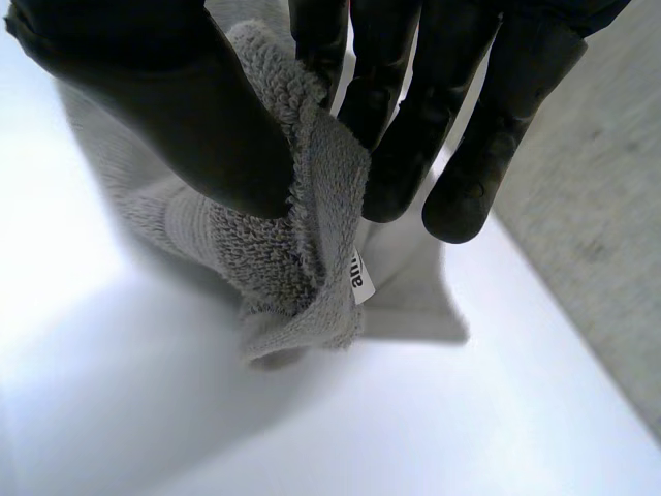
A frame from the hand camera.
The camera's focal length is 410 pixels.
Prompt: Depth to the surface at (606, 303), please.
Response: 475mm

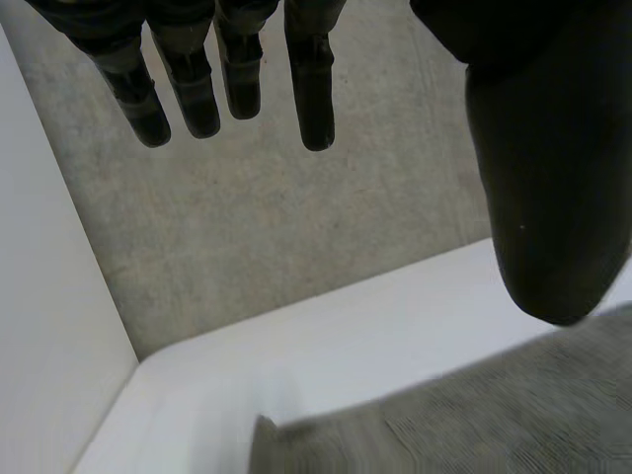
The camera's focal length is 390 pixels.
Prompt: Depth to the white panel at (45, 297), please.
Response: 420mm

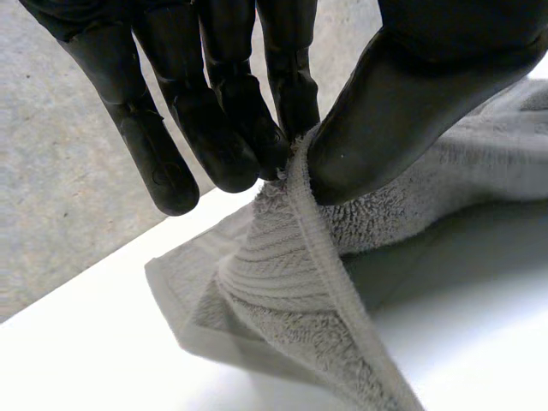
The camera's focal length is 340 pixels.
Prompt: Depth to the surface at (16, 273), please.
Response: 539mm

